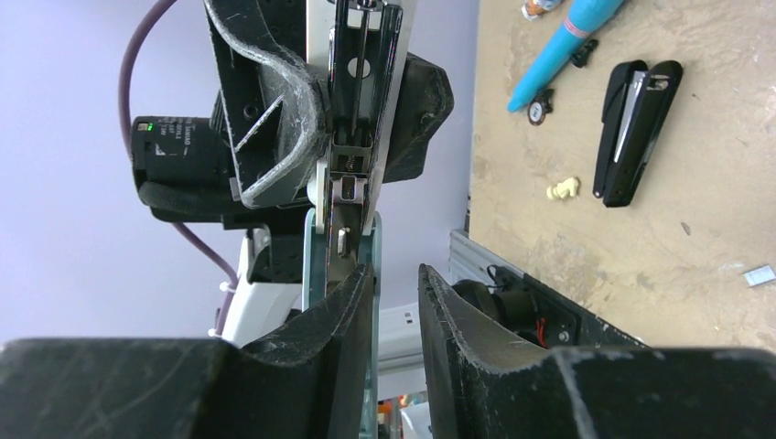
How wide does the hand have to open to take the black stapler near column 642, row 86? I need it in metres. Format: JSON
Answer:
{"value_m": 0.058}
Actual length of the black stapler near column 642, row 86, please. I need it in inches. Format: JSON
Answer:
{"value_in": 5.5}
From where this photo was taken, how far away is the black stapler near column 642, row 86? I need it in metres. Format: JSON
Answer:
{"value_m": 0.384}
